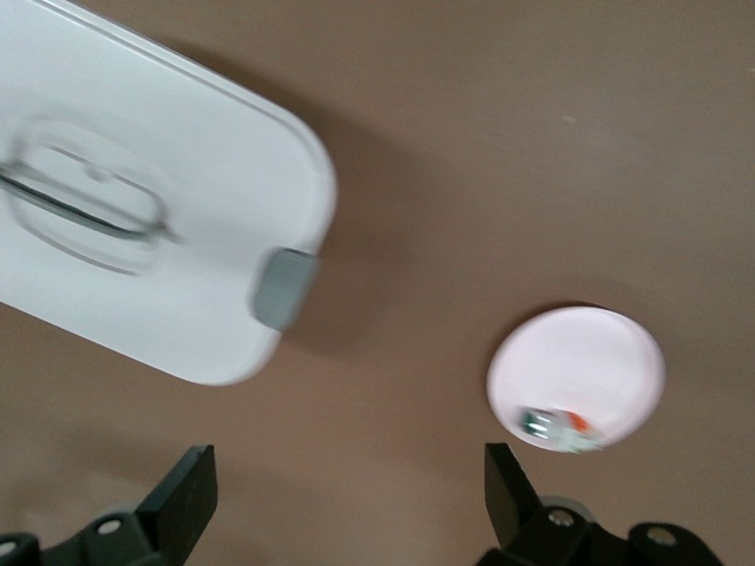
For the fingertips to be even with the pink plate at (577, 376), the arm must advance 35 cm.
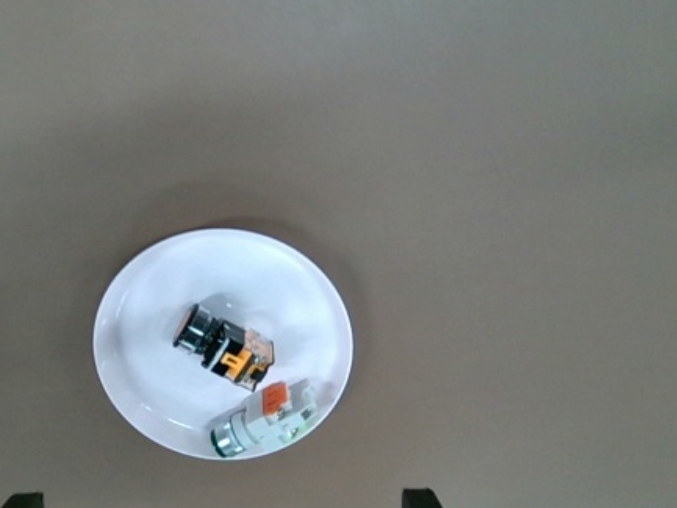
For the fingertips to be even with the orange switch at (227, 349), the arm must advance 25 cm.
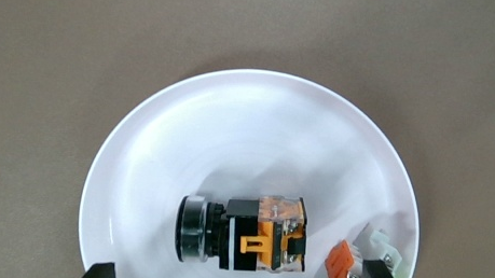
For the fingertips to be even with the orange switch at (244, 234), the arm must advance 5 cm.
